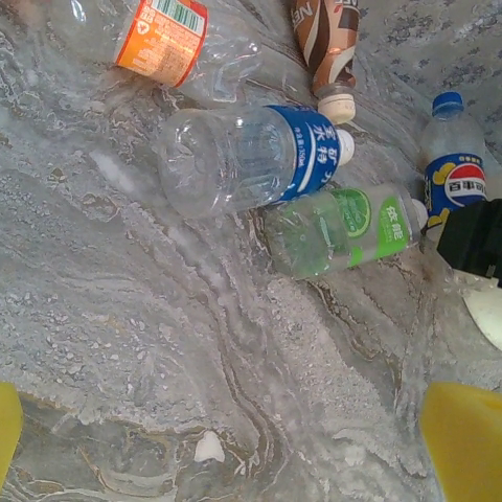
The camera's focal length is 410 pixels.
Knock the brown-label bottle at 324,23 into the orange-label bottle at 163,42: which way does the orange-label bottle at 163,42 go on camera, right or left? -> left
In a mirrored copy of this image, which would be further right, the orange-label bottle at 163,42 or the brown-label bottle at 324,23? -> the orange-label bottle
